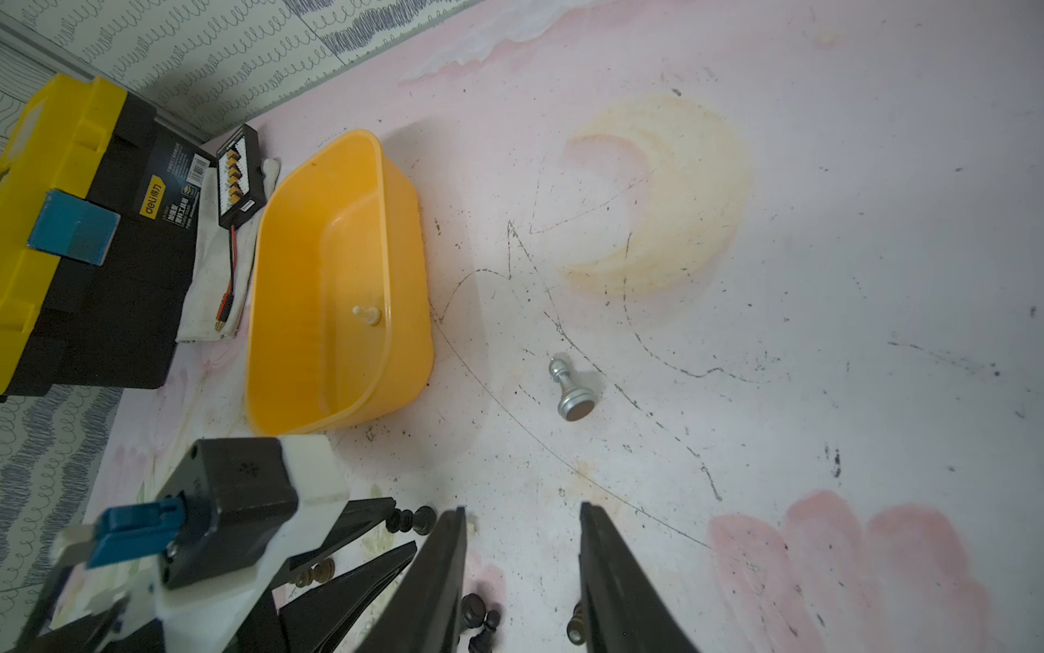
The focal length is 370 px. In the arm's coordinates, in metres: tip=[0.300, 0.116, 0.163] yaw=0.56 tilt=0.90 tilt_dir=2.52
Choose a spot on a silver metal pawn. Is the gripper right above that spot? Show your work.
Silver metal pawn: at (578, 398)
Going straight down, the gripper lands at: (622, 490)
Gap right in the image ≈ -0.018 m
Gap up in the image ≈ 0.050 m
Image right, in the arm's axes = (cos(yaw), sin(yaw)) = (cos(0.56), sin(0.56)) = (0.847, 0.531)
Image up, in the arm's axes = (-sin(yaw), cos(yaw)) = (-0.531, 0.847)
Move = gap right × image right + gap up × image up = -0.018 × (0.847, 0.531) + 0.050 × (-0.531, 0.847) = (-0.042, 0.033) m
Goal = tip + move = (0.300, 0.116) + (-0.042, 0.033) = (0.258, 0.149) m
Length of the move = √((-0.042)² + 0.033²) = 0.053 m
Lined up (within 0.02 m)? 0.053 ≥ 0.02, so no
